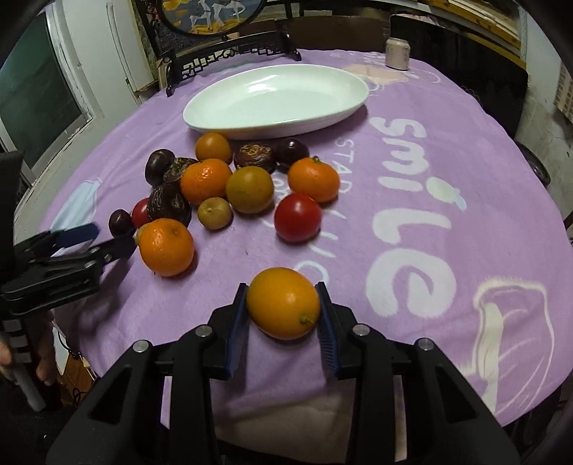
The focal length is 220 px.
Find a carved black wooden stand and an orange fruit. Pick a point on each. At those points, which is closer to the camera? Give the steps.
Carved black wooden stand: pixel (229, 50), depth ≈ 46.5 cm
Orange fruit: pixel (283, 303), depth ≈ 9.5 cm
Depths: 9.5 < 46.5
Closer to the camera: orange fruit
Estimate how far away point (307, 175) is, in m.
0.148
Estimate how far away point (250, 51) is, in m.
0.481
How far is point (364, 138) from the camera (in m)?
0.213
